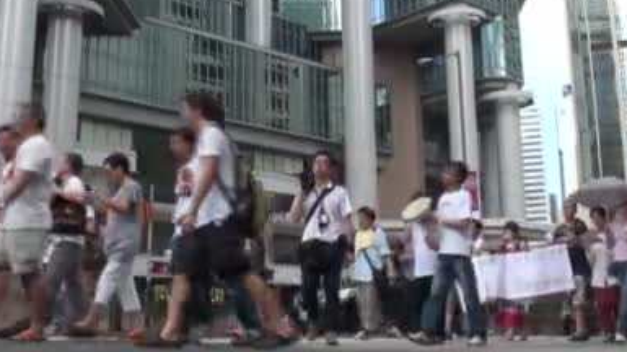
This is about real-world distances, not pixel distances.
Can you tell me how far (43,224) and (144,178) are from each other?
38.3m

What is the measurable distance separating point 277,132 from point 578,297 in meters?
39.6

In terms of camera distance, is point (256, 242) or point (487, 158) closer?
point (256, 242)

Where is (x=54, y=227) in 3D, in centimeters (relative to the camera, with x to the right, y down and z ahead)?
(-210, 41, 716)

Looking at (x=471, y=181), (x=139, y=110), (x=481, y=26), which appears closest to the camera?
(x=471, y=181)

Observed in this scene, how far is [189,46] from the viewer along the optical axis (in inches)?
1860

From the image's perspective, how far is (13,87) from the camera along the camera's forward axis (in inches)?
1185

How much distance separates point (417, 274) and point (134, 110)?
119 feet

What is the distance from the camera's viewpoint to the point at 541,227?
4964cm

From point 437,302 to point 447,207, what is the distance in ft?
2.92

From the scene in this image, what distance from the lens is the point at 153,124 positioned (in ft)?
147

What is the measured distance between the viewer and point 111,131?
43485 mm

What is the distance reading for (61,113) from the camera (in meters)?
35.4

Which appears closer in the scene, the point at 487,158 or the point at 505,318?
the point at 505,318

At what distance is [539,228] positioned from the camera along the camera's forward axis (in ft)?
162

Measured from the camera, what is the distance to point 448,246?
8374 mm

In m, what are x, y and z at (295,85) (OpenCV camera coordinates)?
(-1.05, -5.28, 51.50)

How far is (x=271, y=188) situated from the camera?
4283 cm

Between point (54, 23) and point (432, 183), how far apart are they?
31245 millimetres

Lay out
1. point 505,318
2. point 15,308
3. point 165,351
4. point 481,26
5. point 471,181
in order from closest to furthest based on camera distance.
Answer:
point 165,351
point 15,308
point 505,318
point 471,181
point 481,26

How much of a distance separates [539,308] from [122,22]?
96.7ft

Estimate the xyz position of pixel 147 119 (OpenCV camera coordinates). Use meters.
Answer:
(-8.39, -2.84, 44.51)

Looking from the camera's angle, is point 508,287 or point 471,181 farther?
point 471,181
